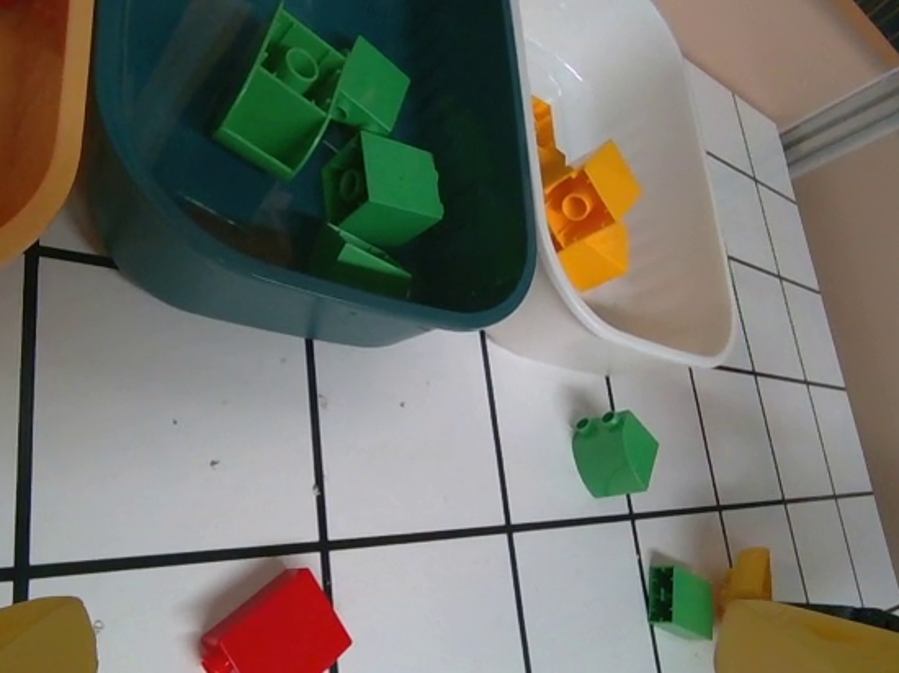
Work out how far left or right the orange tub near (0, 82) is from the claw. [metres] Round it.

0.13 m left

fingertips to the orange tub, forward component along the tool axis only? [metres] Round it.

0.16 m

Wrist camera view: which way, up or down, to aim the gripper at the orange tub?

Up

